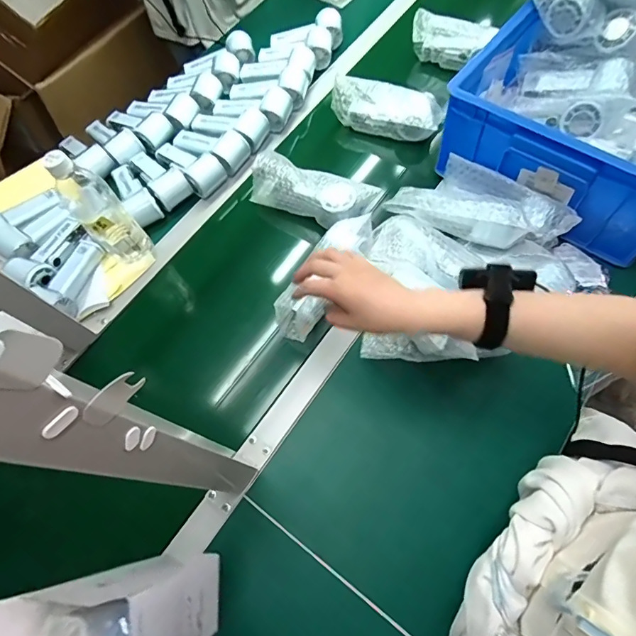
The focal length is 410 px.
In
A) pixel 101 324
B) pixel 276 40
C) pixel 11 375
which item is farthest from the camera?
pixel 276 40

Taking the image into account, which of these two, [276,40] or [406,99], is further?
[276,40]

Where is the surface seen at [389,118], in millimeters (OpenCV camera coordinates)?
(128, -358, 739)

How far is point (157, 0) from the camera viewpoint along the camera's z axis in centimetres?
93.2

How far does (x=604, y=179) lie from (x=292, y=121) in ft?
1.80

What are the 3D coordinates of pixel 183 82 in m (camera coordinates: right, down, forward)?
(-0.274, -0.479, 0.839)

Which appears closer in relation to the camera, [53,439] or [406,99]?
[53,439]

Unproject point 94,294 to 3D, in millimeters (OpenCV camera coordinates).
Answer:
(-365, -39, 673)

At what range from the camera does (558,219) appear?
23.04 inches

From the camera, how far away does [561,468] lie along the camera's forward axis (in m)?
0.40

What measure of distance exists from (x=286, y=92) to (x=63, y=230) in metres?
0.47

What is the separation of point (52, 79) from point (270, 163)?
67.0 centimetres

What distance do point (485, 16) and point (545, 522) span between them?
1.54 m

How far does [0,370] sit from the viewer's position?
6.38 inches

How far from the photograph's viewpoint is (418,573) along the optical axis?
515 mm

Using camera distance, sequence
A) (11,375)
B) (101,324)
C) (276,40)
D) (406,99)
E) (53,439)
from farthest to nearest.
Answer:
(276,40) → (406,99) → (101,324) → (53,439) → (11,375)

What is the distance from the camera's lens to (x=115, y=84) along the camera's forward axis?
1.04 m

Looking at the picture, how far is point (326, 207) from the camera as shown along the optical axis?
0.65 m

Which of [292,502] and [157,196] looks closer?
[292,502]

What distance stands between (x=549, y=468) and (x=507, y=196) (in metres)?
0.38

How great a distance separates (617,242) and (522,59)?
344 millimetres

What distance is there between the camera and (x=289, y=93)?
778mm

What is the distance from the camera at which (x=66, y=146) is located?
0.82m
